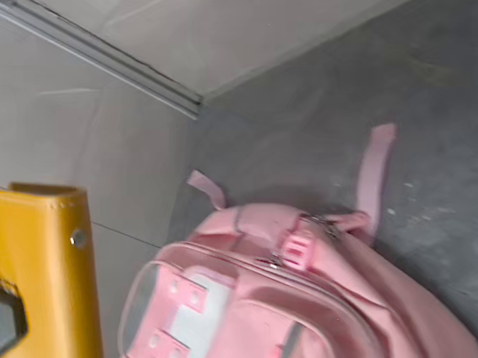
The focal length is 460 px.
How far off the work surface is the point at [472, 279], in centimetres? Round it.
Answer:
approximately 0 centimetres
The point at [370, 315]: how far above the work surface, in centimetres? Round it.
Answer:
approximately 5 centimetres
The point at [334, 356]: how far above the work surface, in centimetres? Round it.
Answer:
approximately 8 centimetres
